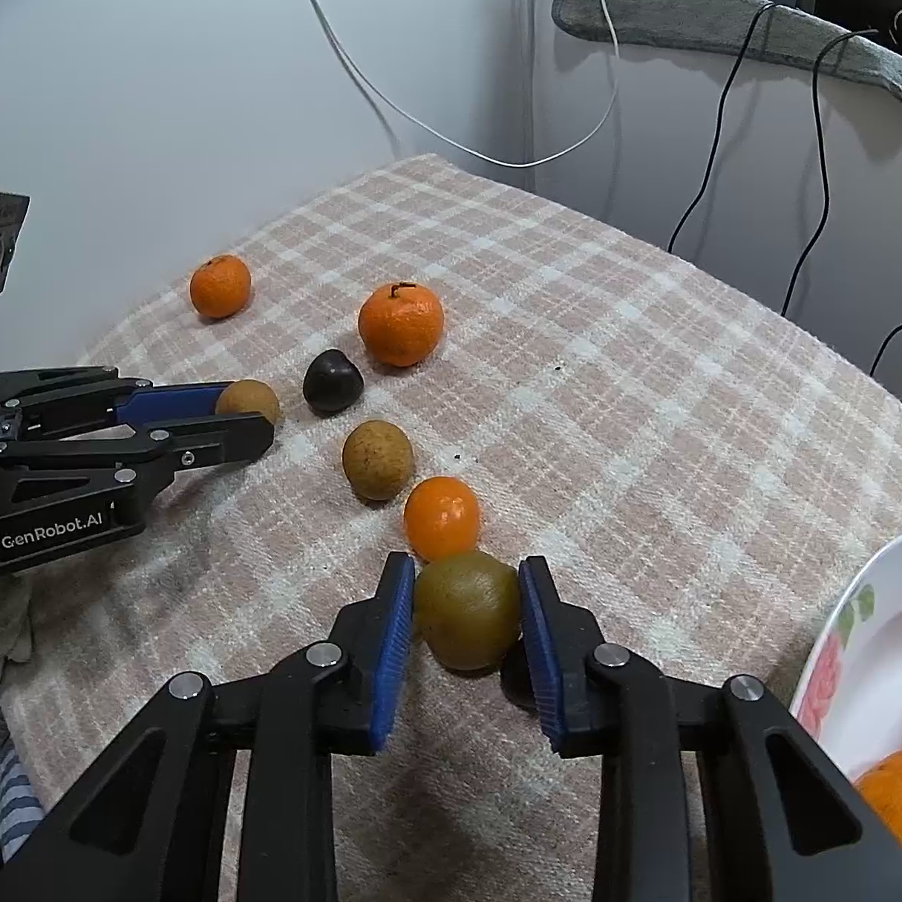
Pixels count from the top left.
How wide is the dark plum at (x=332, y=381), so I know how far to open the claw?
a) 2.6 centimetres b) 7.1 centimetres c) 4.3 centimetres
a) 2.6 centimetres
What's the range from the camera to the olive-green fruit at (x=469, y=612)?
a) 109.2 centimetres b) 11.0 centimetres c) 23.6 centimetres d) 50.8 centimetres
b) 11.0 centimetres
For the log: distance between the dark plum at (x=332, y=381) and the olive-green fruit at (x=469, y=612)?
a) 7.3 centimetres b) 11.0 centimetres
b) 11.0 centimetres
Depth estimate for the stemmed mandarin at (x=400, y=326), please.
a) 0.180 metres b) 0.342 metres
a) 0.180 metres
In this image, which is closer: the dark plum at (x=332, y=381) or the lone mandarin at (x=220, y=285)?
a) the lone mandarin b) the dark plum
b) the dark plum
